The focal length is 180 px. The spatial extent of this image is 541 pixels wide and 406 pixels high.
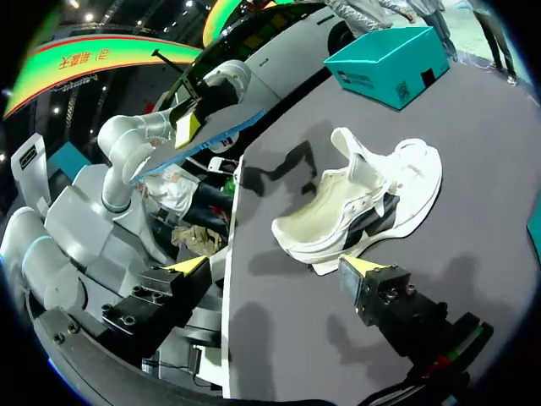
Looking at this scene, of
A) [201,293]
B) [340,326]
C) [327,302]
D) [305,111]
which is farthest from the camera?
[305,111]

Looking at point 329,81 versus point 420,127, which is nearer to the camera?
point 420,127

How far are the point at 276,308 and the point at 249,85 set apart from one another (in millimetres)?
2560

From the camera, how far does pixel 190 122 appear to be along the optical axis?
0.171 m

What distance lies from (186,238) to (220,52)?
2487 mm

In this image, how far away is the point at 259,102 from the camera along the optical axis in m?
2.335

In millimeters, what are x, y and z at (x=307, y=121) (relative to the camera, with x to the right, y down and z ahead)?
(130, -290, 662)

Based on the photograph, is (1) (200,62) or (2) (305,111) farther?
(1) (200,62)

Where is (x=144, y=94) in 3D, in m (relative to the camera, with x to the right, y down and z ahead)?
(-4.483, -3.452, 4.222)

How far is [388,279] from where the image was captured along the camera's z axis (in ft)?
0.203

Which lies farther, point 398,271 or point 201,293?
point 201,293

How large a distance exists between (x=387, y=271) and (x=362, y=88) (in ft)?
1.869

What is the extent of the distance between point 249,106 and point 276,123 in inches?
32.03

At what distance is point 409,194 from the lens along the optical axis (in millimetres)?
188

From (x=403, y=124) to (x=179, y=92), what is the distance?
2.852 m

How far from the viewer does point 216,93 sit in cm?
23.7

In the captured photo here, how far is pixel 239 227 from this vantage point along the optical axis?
578mm

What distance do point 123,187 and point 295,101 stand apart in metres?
2.491

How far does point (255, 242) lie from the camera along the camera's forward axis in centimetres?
47.0

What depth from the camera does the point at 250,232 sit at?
1.686ft

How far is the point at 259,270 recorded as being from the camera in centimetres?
39.6

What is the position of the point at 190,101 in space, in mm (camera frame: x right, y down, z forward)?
(-126, -140, 222)

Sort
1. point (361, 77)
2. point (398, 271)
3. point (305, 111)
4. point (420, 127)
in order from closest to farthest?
point (398, 271)
point (420, 127)
point (361, 77)
point (305, 111)
